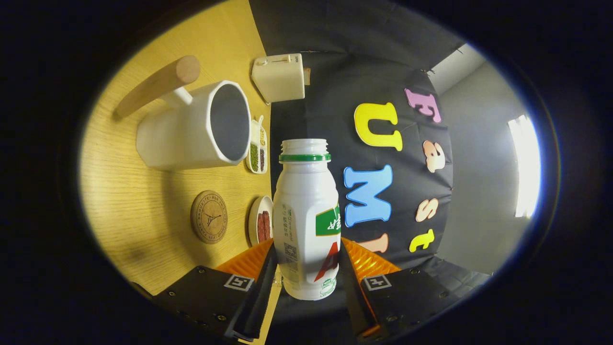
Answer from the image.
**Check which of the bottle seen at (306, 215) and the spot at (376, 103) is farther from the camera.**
It's the spot at (376, 103).

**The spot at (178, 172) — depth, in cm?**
The camera is 13.7cm from the spot at (178, 172).

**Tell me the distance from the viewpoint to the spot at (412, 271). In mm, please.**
Maybe 64mm.

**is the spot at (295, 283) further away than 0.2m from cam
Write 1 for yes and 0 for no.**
0

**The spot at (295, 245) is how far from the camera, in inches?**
3.9in, roughly.

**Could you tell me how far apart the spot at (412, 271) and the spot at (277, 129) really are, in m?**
~0.806m

